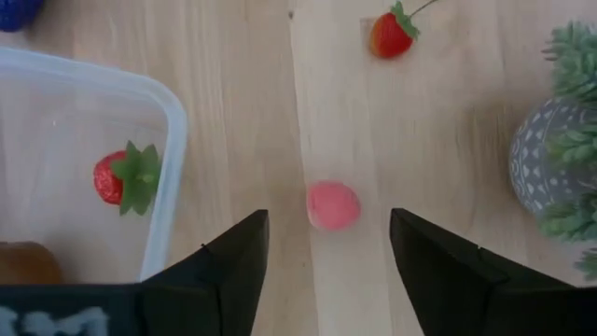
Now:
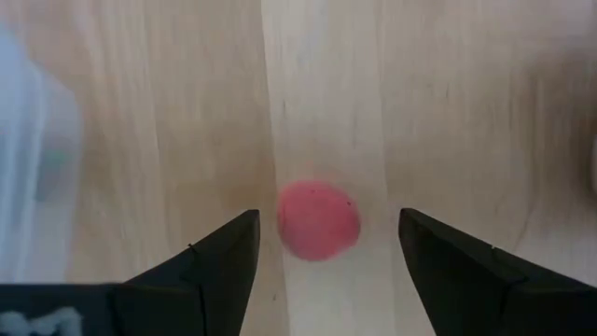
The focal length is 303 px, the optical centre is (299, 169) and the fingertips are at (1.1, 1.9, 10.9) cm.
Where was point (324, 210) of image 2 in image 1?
[338, 199]
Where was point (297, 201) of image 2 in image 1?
[321, 192]
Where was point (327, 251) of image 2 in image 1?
[340, 226]
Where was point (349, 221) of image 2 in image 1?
[353, 206]
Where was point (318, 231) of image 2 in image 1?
[334, 213]
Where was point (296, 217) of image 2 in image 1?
[320, 202]
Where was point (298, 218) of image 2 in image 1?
[322, 204]
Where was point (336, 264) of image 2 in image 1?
[345, 238]
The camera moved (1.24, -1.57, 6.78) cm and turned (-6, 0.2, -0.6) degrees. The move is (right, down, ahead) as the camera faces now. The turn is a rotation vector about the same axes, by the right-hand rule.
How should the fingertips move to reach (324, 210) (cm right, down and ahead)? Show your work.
In image 1: (338, 199)
Lens distortion: small
Without the rotation = (338, 199) rotated by (6, -0.2, 0.6) degrees = (337, 168)
Parallax in y = 168 - 210 = -42 px
Pixels from centre = 168 - 169 = -1 px
Depth = (focal length · move down - pixels from centre · move ahead) / parallax = (303 · (-1.57) - (-1) · 6.78) / (-42) = (-475.71 - (-6.78)) / (-42) = -468.93 / (-42) = 11.2 cm
Right of the camera = (x - centre x) · depth / focal length = (324 - 299) · 11.2 / 303 = 0.9 cm
Down from the camera = (y - centre y) · depth / focal length = (210 - 169) · 11.2 / 303 = 1.5 cm
Offset = (right, down, depth) - fingertips = (0.9, 1.5, 11.2) - (1.1, 1.9, 10.9) = (-0.2, -0.4, 0.3) cm
If I closed now, would that point be between the fingertips? yes
